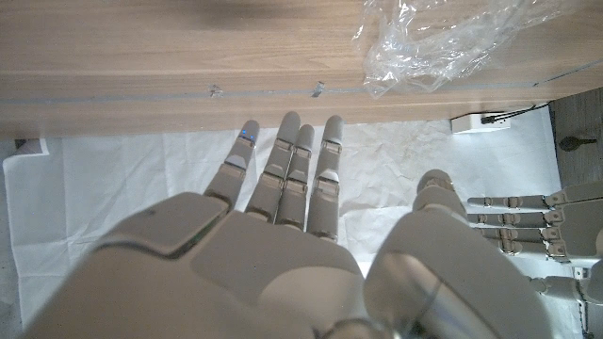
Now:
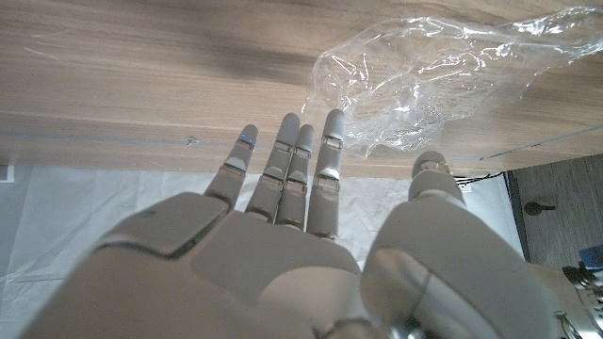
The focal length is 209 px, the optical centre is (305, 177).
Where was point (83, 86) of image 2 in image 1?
[98, 25]
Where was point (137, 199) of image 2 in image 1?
[165, 162]
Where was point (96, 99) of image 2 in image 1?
[113, 44]
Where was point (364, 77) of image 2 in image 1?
out of view
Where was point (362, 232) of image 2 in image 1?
[390, 178]
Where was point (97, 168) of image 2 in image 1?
[121, 134]
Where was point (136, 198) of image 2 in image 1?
[164, 161]
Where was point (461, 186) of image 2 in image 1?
[499, 123]
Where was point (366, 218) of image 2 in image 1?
[393, 164]
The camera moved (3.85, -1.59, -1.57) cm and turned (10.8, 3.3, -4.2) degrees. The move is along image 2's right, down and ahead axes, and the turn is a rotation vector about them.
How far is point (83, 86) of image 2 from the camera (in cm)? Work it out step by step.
Match in image 1: (98, 25)
Lens distortion: small, but non-square pixels can throw off triangulation
Depth by eye: about 21.1 cm
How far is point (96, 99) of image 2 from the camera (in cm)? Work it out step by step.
Match in image 1: (113, 44)
Lens distortion: small, but non-square pixels can throw off triangulation
Depth by eye: about 23.5 cm
